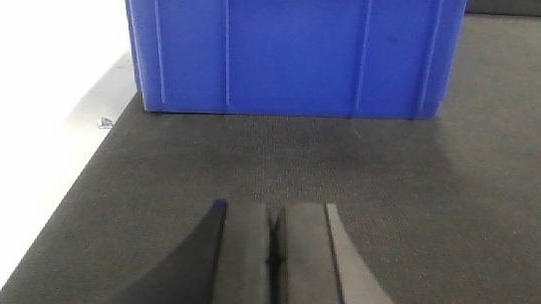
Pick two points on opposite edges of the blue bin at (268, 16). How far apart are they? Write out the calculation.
Real size ~ 31.7 cm
Edges: (127, 13), (461, 22)
Size in pixels = sqrt((461 - 127)**2 + (22 - 13)**2) = 334 px
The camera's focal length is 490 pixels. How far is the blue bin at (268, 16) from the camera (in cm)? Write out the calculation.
Depth = focal length * real size / size in pixels = 490 * 31.7 / 334 = 46.5 cm
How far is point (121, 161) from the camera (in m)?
0.42
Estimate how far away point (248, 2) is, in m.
0.46
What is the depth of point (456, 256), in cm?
31.9
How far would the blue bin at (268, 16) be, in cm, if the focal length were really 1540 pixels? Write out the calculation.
Depth = focal length * real size / size in pixels = 1540 * 31.7 / 334 = 146.2 cm
